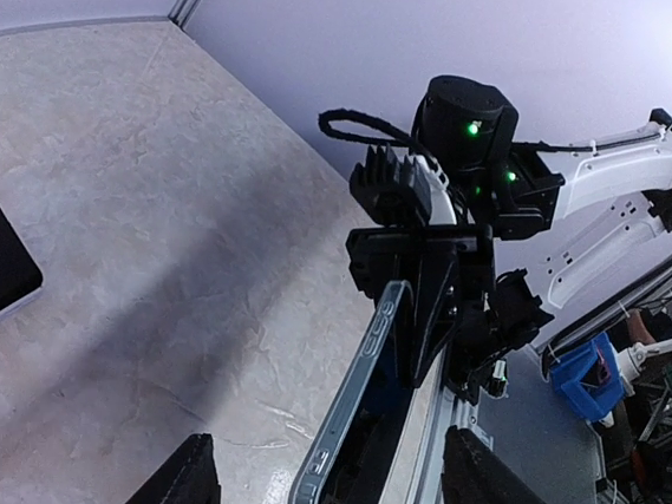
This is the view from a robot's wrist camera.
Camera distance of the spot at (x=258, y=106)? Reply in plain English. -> About 64.8 cm.
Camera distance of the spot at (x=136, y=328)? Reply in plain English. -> About 29.7 cm.
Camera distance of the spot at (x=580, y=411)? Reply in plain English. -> About 72.9 cm.
